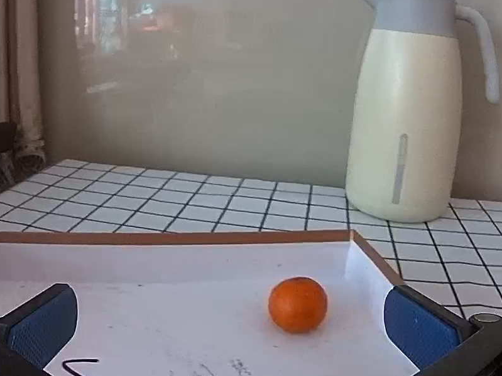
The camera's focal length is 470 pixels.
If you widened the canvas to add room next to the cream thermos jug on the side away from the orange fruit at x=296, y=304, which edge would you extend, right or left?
right
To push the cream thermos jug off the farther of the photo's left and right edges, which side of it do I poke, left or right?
right
